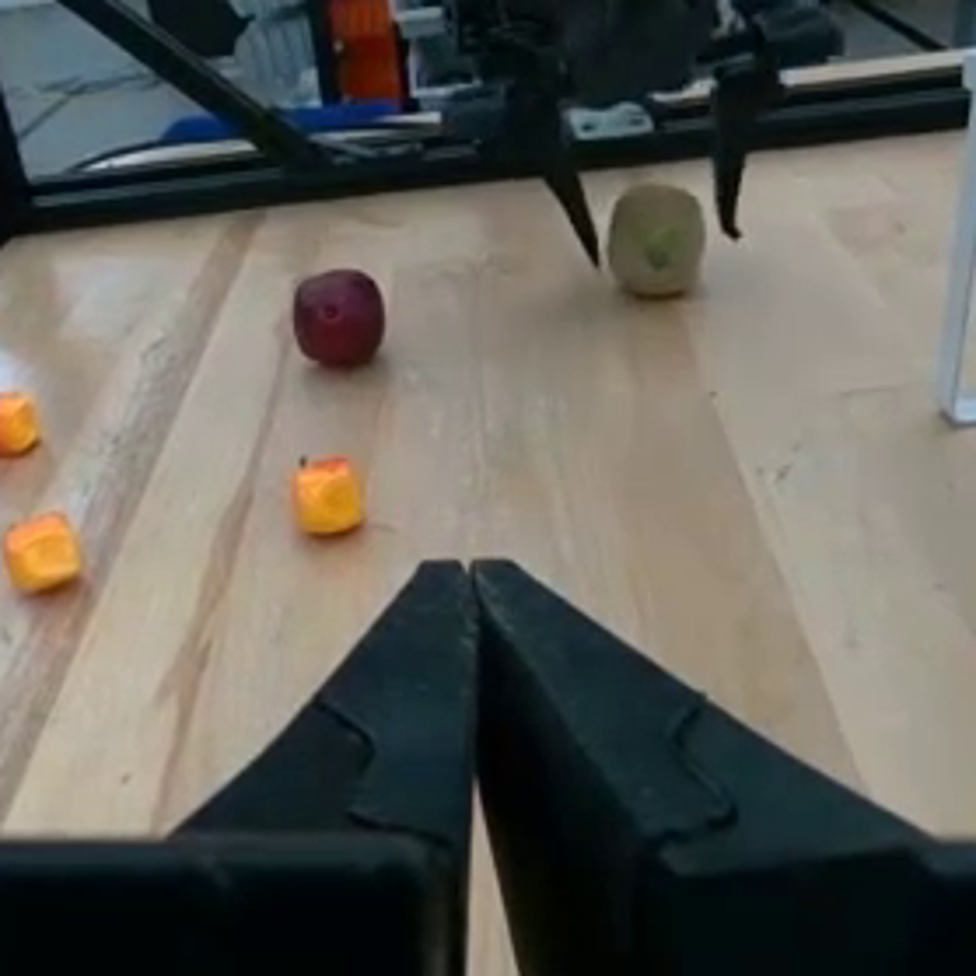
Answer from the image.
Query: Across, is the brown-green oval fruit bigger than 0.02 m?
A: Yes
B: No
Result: A
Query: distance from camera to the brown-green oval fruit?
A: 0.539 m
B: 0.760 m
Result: A
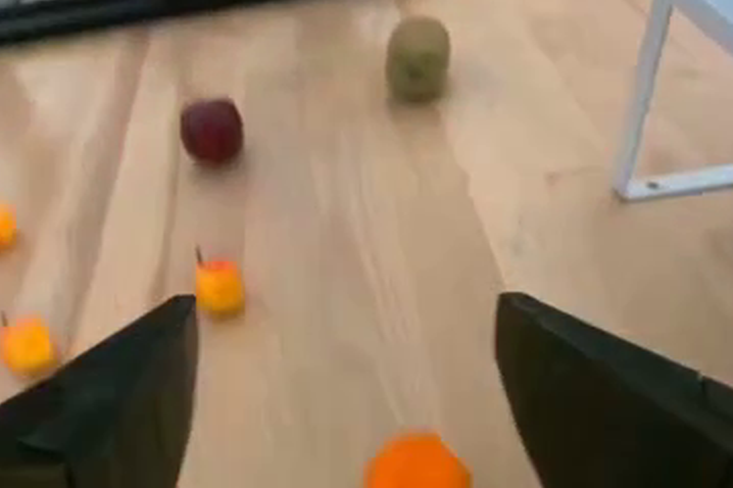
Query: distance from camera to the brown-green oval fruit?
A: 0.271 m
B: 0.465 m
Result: B
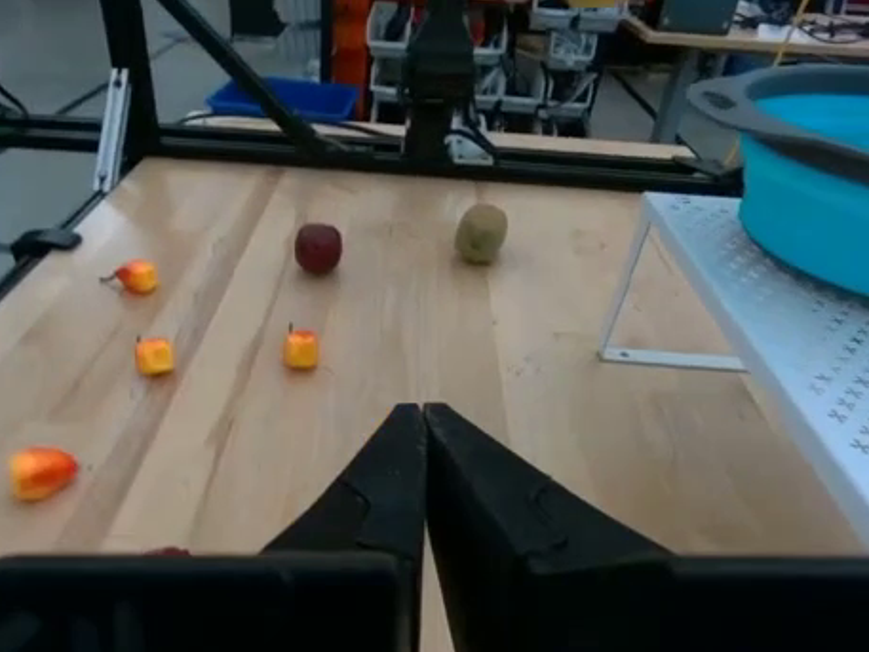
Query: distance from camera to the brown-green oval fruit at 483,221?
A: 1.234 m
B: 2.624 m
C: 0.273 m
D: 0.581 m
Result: D
